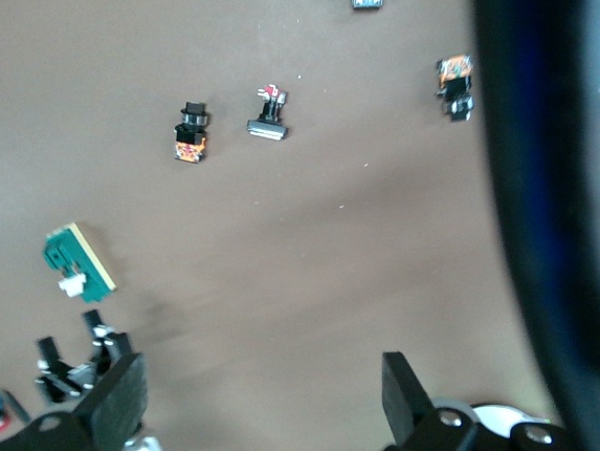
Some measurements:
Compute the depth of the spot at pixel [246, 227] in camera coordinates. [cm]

59.8 centimetres or so.

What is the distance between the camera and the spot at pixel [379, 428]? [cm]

Somewhere near 70.6 centimetres.

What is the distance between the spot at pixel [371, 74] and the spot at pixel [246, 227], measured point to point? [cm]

Roughly 27.1 centimetres.

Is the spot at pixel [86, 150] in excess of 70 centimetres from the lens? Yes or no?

No.

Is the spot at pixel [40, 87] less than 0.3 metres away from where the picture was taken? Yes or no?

No.

